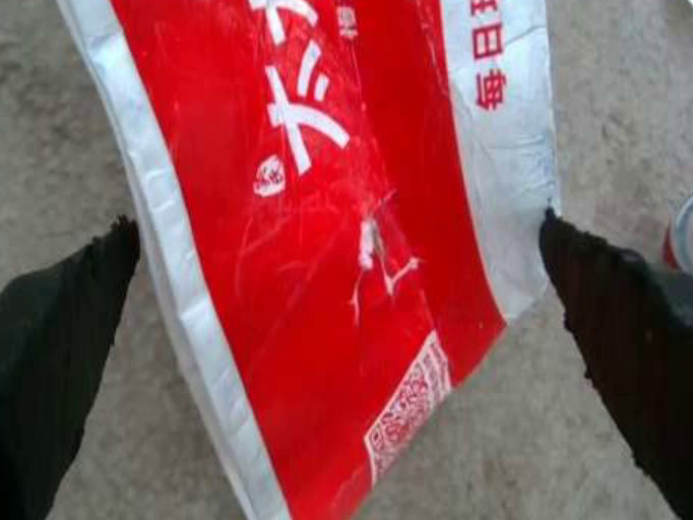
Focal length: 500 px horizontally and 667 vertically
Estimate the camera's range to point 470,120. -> 0.123 meters
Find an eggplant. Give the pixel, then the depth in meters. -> no eggplant in view
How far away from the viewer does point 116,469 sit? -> 0.124 meters
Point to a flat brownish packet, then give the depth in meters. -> flat brownish packet not visible
